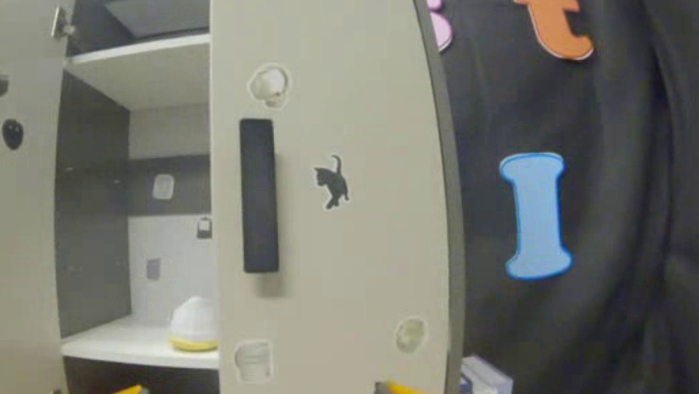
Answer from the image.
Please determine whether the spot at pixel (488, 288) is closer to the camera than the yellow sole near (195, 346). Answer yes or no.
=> no
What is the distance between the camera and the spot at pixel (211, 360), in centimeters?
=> approx. 44.5 cm
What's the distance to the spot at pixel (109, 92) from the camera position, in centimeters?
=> approx. 66.8 cm
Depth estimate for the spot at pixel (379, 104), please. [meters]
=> approx. 0.456 m
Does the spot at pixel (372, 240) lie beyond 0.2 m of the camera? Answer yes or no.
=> yes
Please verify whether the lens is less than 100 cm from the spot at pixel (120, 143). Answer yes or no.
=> yes
